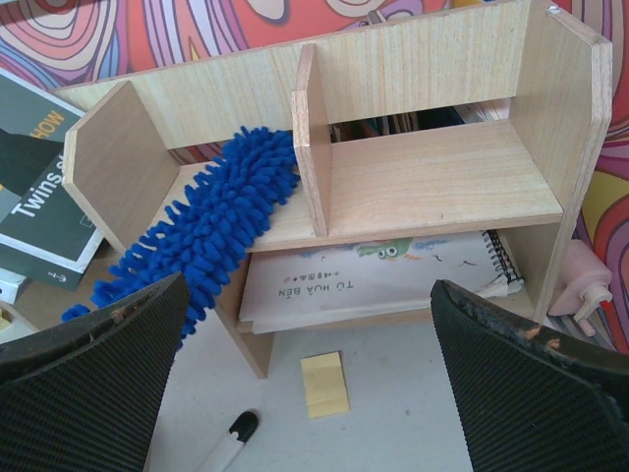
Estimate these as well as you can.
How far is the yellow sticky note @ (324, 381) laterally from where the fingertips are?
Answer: right by 1.5 centimeters
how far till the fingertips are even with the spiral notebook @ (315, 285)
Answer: 15.7 centimeters
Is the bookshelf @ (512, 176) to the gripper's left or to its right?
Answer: right
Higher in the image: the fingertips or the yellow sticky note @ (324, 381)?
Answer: the fingertips
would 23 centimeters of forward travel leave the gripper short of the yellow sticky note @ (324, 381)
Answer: nope
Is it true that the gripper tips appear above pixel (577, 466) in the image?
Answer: yep
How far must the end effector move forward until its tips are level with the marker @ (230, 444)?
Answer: 2.2 centimeters
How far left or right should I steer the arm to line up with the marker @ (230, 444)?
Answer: left by 9.5 centimeters
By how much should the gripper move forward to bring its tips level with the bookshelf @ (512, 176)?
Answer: 17.1 centimeters
